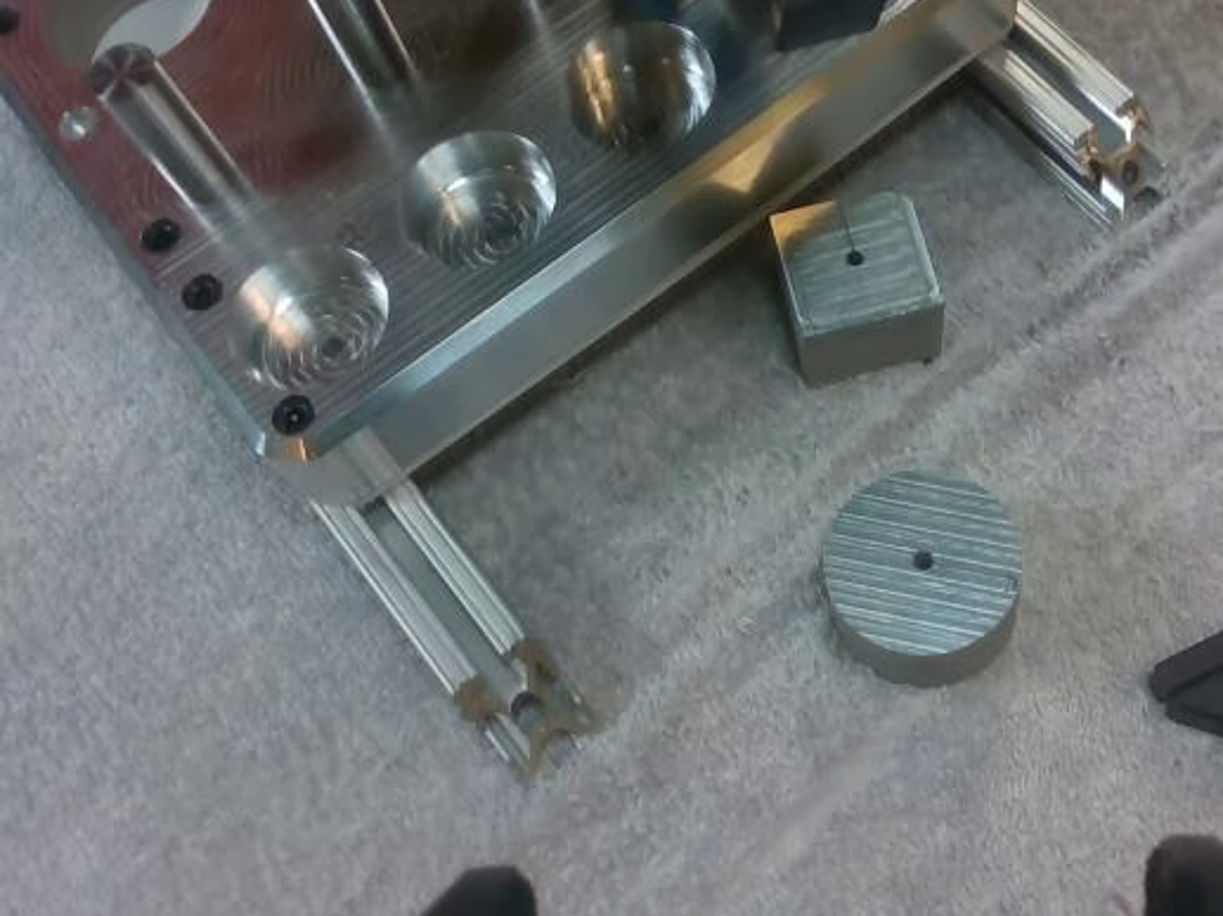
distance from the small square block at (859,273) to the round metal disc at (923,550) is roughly 8.1 centimeters
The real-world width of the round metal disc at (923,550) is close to 4.8 centimeters.
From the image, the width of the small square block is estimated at 4.0 centimeters.
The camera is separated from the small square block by 38.7 centimeters.
